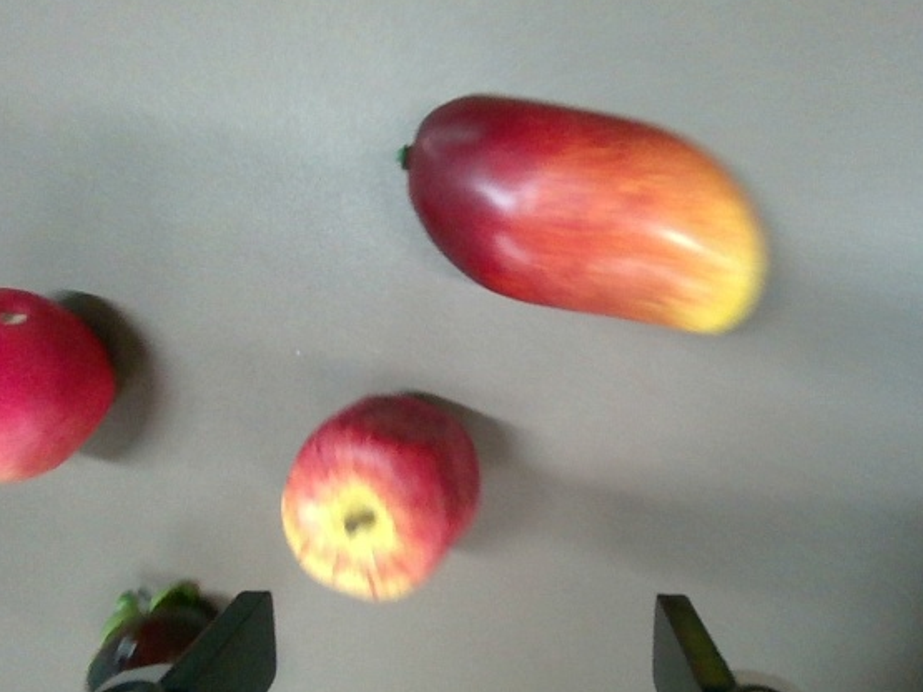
Suppose a coordinate system puts the plain red round fruit located at (39, 368) at a higher x than the apple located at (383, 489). Toward which image side, right or left, does x increase? left
Should I tell a person facing the camera to turn to their right from the apple to find the plain red round fruit located at (39, 368)? yes
